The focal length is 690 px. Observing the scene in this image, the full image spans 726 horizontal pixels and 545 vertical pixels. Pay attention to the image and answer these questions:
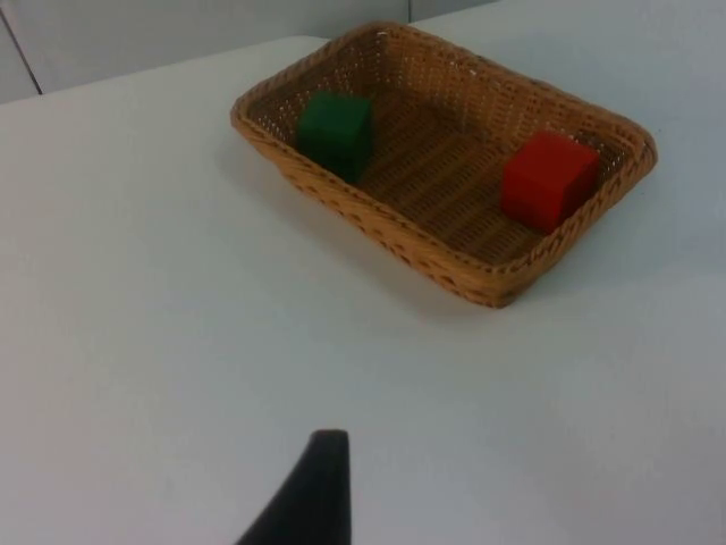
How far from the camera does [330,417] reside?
44.6cm

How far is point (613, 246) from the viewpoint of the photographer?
52.8 cm

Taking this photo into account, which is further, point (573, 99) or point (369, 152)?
point (369, 152)

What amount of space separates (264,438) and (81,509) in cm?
11.3

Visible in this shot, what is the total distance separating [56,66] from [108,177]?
15.4cm

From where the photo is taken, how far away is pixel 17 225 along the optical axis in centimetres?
57.5

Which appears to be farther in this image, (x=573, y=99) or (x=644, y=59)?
(x=644, y=59)

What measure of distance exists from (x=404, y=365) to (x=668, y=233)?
234mm

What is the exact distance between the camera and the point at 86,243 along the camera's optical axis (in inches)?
21.97

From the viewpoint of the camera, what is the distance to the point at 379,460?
0.42 meters

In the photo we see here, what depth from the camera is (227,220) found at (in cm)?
56.7

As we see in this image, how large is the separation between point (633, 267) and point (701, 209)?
0.09 m

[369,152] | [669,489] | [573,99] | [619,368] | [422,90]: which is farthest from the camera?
[422,90]

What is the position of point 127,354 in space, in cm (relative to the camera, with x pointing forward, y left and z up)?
(48.5, 16.7, -4.8)

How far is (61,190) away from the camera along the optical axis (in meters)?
0.60

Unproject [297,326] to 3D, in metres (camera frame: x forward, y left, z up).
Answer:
(0.494, 0.050, -0.029)

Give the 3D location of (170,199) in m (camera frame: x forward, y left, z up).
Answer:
(0.587, 0.166, 0.072)

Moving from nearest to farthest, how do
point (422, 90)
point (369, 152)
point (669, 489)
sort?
point (669, 489), point (369, 152), point (422, 90)

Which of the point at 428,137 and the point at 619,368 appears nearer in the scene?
the point at 619,368

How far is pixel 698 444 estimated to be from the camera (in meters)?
0.42

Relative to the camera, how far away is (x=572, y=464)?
0.42 m

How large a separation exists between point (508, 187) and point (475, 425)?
0.18m

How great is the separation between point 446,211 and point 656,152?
15.5cm
